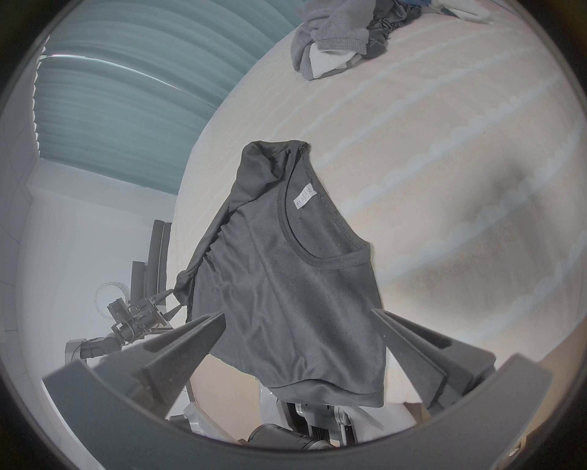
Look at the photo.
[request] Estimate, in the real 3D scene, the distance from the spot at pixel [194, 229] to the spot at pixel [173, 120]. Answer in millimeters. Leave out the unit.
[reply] 1540
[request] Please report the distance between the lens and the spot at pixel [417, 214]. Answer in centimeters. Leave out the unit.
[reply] 11.4
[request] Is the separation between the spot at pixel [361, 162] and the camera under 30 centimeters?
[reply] yep
